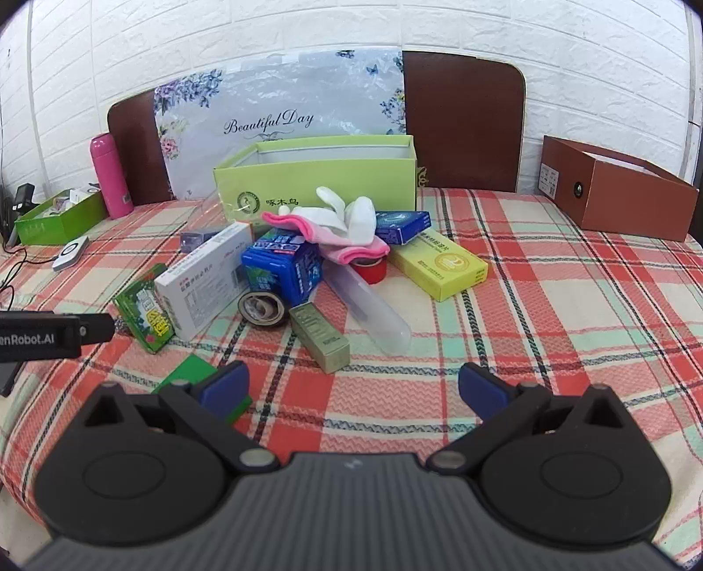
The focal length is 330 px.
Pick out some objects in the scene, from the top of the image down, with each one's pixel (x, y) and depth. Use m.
1. pink bottle: [108, 168]; 0.526 m
2. green box: [266, 176]; 0.409 m
3. blue box: [393, 227]; 0.327 m
4. pink and white glove: [344, 234]; 0.343 m
5. blue box: [280, 262]; 0.272 m
6. yellow box: [441, 267]; 0.313 m
7. tape roll: [372, 271]; 0.325 m
8. white medicine box: [193, 291]; 0.254 m
9. green box: [137, 304]; 0.230 m
10. tape roll: [260, 308]; 0.284 m
11. clear plastic tube: [389, 330]; 0.253 m
12. small olive green box: [328, 347]; 0.229 m

